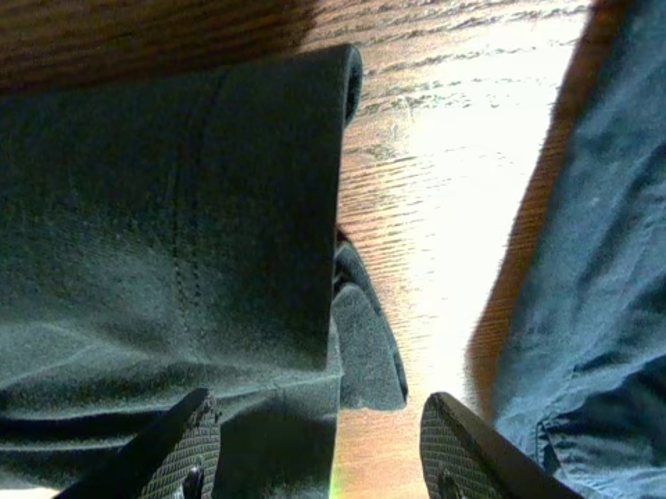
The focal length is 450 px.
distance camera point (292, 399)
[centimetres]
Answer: Maybe 17.4 centimetres.
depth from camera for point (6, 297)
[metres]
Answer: Approximately 0.082 metres.
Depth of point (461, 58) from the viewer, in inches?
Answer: That's 3.8 inches.
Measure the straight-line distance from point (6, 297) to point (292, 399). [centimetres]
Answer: Around 11.4 centimetres, point to point.
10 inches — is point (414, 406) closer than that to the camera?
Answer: yes
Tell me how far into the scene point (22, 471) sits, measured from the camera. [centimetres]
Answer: Maybe 18.5 centimetres.
